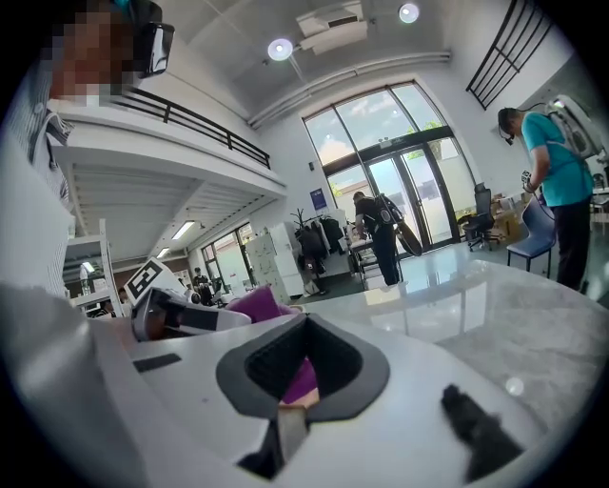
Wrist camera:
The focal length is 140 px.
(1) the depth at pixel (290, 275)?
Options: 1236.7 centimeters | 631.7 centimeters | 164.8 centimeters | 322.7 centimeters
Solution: 322.7 centimeters
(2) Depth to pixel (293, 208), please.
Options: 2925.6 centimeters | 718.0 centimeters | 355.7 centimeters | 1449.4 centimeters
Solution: 355.7 centimeters
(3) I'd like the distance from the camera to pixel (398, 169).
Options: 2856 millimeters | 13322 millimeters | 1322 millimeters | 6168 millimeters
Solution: 2856 millimeters
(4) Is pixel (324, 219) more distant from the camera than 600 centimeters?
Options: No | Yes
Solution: No
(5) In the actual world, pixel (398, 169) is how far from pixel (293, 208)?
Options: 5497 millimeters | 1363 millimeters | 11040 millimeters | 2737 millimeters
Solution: 2737 millimeters
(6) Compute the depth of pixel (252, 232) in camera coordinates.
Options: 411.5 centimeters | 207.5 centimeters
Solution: 411.5 centimeters
